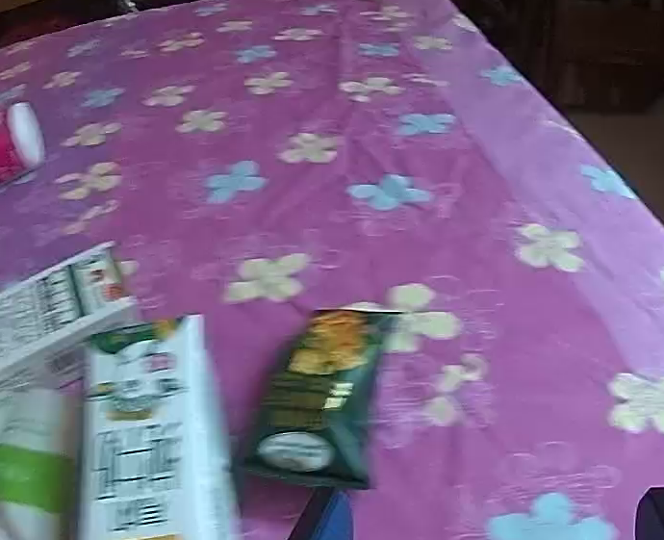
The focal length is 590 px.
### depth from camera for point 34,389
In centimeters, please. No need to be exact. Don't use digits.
twenty-two centimetres

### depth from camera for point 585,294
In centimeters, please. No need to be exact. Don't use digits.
twenty-seven centimetres

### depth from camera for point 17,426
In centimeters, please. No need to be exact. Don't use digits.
twenty-one centimetres

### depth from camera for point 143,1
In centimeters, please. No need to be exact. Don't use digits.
one hundred thirty-three centimetres

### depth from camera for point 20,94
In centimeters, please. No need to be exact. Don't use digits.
fifty-one centimetres

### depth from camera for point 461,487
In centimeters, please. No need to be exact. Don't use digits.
twenty centimetres

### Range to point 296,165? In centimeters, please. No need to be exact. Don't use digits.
thirty-seven centimetres

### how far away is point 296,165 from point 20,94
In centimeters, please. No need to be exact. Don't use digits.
thirty-four centimetres

